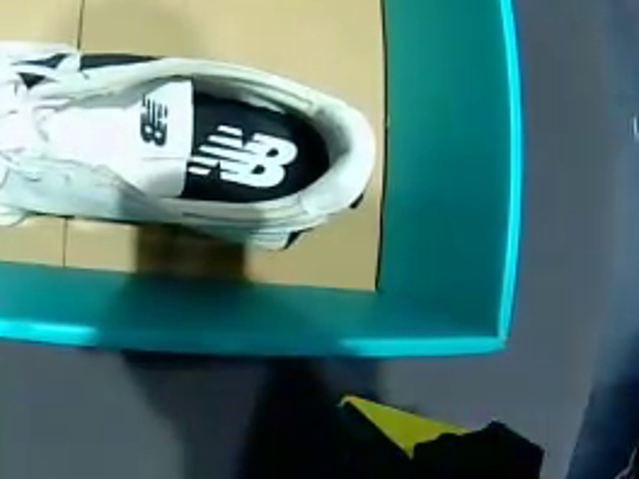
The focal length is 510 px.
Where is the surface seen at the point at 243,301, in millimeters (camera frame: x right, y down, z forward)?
(-38, 31, 257)

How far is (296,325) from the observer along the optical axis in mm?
218

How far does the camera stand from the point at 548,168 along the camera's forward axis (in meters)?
0.41

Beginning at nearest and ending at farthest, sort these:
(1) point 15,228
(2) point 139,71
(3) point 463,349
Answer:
1. (2) point 139,71
2. (3) point 463,349
3. (1) point 15,228

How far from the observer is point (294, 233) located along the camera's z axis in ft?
0.88

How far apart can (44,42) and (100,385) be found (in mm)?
230

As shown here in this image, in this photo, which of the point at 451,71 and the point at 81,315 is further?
the point at 451,71

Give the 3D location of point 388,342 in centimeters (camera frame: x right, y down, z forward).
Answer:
(3.0, 4.2, 21.1)

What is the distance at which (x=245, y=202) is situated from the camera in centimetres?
27.4

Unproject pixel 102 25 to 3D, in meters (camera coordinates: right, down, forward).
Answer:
(-0.132, -0.139, 0.287)

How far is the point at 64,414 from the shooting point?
29.6cm

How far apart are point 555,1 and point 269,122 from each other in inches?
13.32

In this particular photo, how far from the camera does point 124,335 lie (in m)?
0.17

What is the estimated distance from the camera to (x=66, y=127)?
0.670 ft

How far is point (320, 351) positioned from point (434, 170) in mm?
146

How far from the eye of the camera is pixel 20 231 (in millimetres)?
278

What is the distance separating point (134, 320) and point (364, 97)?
0.23 meters

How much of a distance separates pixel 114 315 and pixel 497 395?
339mm

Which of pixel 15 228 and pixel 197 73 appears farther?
pixel 15 228

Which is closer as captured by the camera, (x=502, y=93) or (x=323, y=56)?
(x=502, y=93)

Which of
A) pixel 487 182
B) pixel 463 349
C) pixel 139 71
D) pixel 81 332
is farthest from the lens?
pixel 487 182

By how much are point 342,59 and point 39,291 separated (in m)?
0.25

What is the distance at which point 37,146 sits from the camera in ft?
0.66
